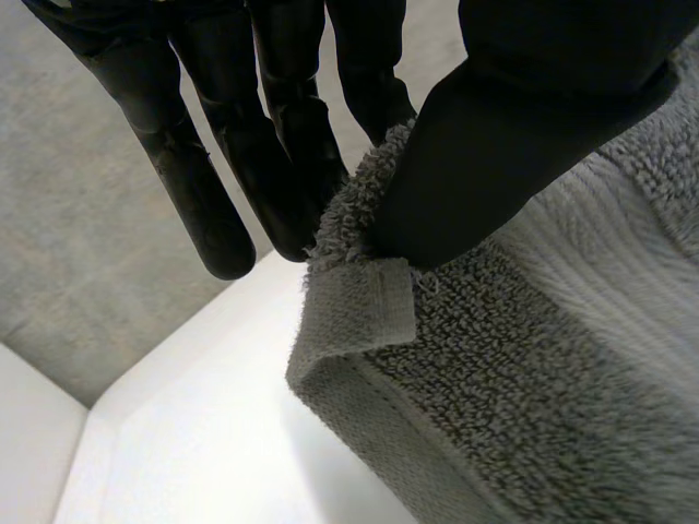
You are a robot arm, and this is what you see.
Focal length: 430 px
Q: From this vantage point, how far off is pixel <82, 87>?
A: 20.7 inches.
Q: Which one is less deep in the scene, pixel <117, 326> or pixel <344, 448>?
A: Pixel <344, 448>.
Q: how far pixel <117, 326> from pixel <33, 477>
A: 8.5 inches.
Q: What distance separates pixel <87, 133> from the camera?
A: 21.2 inches.
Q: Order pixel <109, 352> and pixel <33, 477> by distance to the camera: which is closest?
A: Pixel <33, 477>.
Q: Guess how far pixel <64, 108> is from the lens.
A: 20.6 inches.
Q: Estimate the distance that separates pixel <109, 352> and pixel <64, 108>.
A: 12.8 inches.
